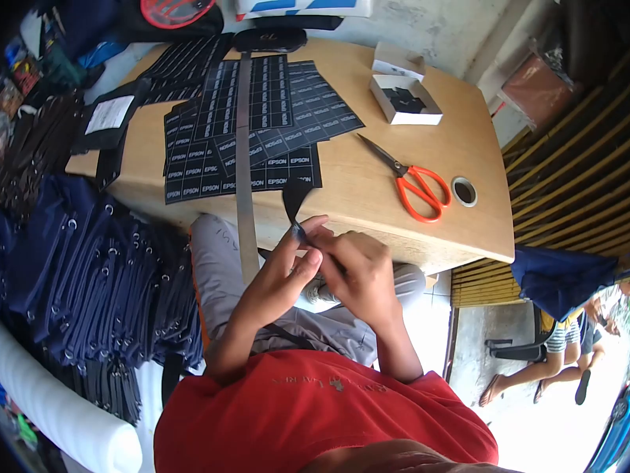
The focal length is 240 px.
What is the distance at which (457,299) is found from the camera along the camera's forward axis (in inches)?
40.95

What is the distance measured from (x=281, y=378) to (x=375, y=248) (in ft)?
0.65

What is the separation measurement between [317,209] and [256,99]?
0.29m

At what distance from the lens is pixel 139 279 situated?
0.63 meters

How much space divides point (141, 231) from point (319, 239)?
2.419ft

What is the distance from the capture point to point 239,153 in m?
0.41

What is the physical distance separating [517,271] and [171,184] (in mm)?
954

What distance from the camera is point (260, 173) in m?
0.40

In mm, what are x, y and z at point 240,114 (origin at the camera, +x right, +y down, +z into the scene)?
(-154, -250, 436)

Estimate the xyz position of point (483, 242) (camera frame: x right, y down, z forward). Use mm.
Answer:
(328, 11, 389)

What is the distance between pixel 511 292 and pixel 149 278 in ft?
4.25

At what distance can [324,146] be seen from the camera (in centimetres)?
42.3

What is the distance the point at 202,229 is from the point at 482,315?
1421mm

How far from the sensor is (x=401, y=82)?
0.47 metres

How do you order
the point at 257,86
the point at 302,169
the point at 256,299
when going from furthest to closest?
the point at 257,86, the point at 302,169, the point at 256,299

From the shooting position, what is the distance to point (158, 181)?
395 millimetres

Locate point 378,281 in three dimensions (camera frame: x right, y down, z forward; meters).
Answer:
(0.063, 0.045, 0.231)

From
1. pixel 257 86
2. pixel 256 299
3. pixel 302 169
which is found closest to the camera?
pixel 256 299

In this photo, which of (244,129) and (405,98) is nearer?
(244,129)

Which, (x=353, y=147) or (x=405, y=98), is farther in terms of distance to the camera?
(x=405, y=98)

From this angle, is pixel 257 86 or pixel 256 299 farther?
pixel 257 86

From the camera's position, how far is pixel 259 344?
46.1 cm

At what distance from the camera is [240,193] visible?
38.6 centimetres
